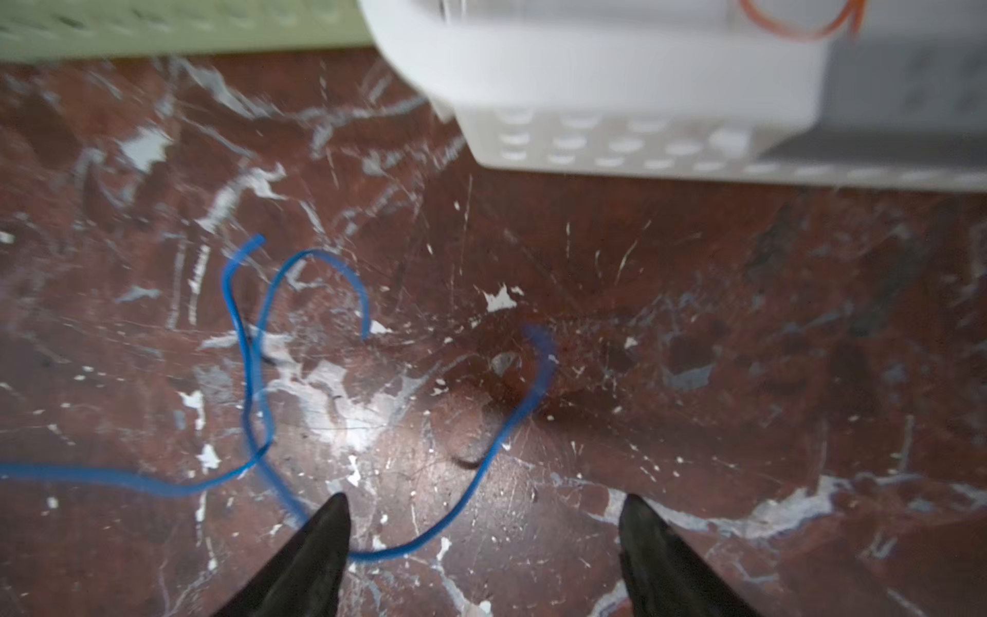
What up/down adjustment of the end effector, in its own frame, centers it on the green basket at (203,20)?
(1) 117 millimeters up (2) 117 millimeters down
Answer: 1
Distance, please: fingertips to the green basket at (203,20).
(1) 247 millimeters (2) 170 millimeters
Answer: 2
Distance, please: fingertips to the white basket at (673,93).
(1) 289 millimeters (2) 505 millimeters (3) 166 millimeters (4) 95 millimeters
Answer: 4
